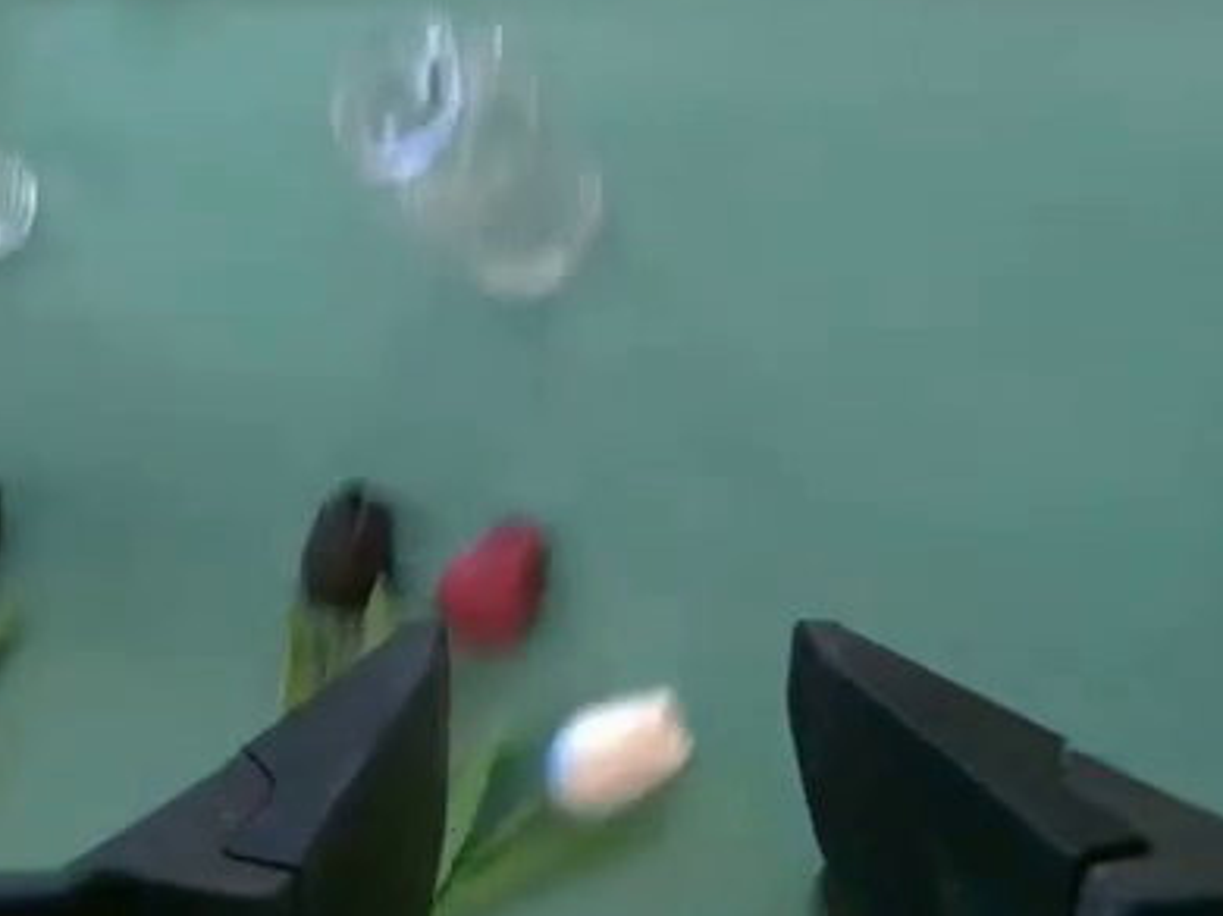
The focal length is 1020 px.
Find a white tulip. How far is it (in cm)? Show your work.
Position in the image: (619, 748)
Endpoints: (548, 778), (688, 732)
Size in pixels = sqrt((688 - 548)^2 + (778 - 732)^2) = 147 px
Actual size ≈ 4.6 cm
Depth = focal length * actual size / size in pixels = 1020 * 4.6 / 147 = 31.9 cm
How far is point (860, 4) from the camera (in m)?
0.355
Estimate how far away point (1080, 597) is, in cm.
29.5
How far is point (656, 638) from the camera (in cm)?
34.7
